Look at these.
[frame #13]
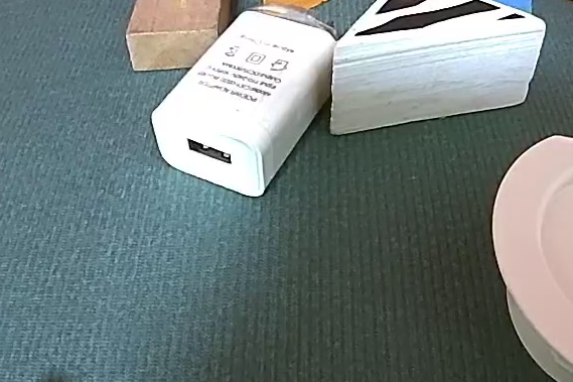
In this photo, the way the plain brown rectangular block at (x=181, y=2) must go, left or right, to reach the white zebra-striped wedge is right.
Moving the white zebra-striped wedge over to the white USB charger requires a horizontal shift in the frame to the left.
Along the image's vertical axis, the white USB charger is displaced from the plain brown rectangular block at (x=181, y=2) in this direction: down.
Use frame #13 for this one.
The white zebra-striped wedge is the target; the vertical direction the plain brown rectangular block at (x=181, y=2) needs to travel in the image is down.
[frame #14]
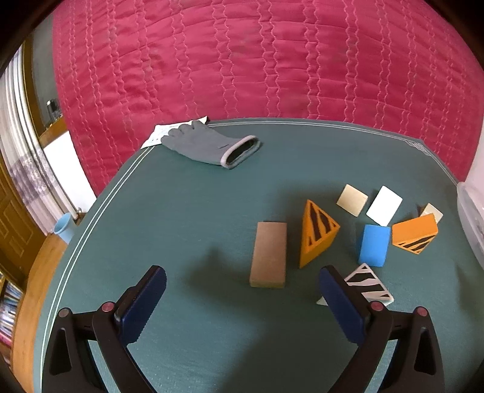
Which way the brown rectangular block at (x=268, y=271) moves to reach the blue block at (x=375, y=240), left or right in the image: right.
